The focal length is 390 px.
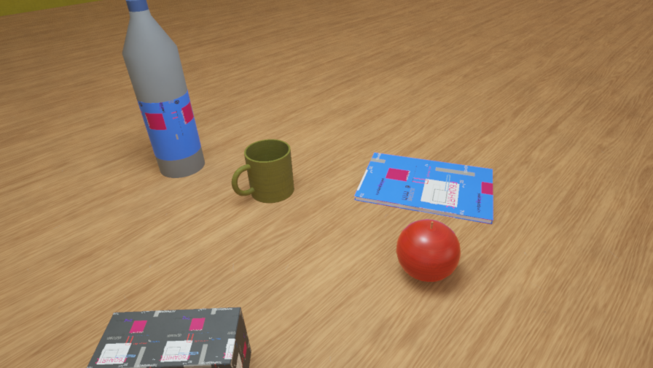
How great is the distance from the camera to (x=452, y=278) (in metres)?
0.539

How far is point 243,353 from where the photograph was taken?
1.370 feet

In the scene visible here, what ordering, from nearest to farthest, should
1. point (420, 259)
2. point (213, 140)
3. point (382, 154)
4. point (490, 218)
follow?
1. point (420, 259)
2. point (490, 218)
3. point (382, 154)
4. point (213, 140)

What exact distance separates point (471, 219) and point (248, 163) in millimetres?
376

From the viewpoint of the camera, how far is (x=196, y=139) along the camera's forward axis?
2.487ft

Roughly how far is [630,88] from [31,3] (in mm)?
2783

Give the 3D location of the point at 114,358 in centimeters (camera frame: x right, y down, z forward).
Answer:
(-19.8, 16.3, 36.9)

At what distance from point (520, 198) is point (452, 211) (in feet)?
0.445

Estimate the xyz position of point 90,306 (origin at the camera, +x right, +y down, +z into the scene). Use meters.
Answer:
(-0.311, 0.161, 0.519)

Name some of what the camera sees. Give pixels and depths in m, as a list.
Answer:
- mug (267, 174): 0.656 m
- book (428, 187): 0.699 m
- bottle (162, 93): 0.670 m

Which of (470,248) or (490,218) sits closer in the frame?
(470,248)

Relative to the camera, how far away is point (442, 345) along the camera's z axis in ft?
1.502

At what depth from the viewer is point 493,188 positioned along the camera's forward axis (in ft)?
2.319

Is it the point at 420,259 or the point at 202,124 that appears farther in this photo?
the point at 202,124

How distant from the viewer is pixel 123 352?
1.226 feet

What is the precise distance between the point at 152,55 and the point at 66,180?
331 mm

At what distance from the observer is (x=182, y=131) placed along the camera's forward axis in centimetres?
72.2

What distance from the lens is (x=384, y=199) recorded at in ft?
2.210
